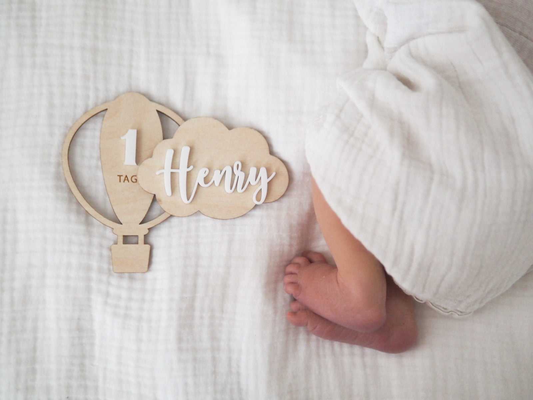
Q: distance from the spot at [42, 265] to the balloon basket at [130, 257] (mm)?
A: They're about 53 mm apart.
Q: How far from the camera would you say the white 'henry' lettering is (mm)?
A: Estimated at 319 mm.
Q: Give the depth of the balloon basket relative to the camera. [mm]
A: I'd say 316 mm.
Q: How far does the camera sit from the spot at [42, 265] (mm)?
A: 312 mm, roughly.
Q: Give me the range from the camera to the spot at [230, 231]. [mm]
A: Roughly 326 mm.
